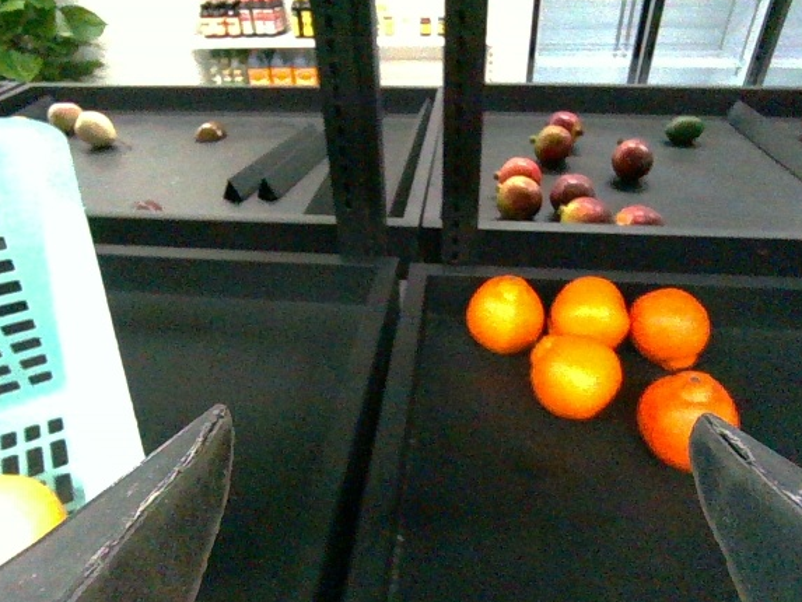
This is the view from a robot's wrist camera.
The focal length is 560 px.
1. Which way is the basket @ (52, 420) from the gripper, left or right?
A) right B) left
B) left
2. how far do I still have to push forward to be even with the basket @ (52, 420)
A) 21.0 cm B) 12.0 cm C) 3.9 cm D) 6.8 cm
A) 21.0 cm
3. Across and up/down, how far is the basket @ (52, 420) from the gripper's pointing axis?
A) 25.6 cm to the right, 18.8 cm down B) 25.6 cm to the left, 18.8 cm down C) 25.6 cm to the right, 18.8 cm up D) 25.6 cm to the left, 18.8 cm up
B) 25.6 cm to the left, 18.8 cm down
